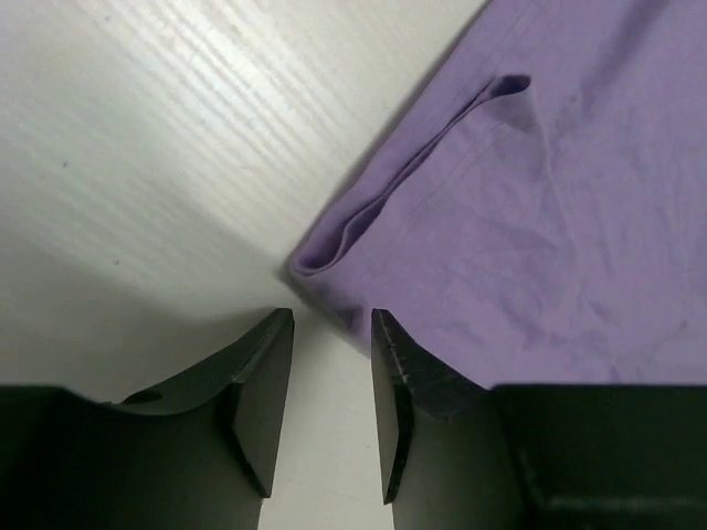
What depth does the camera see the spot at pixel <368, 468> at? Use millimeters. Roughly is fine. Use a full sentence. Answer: From the lens, the spot at pixel <368, 468> is about 199 mm away.
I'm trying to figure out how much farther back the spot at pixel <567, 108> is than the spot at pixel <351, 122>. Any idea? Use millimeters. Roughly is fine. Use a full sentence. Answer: Compared with the spot at pixel <351, 122>, the spot at pixel <567, 108> is farther from the lens by 56 mm.
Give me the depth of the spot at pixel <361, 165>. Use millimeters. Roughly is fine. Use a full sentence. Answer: From the viewpoint of this photo, the spot at pixel <361, 165> is 152 mm away.
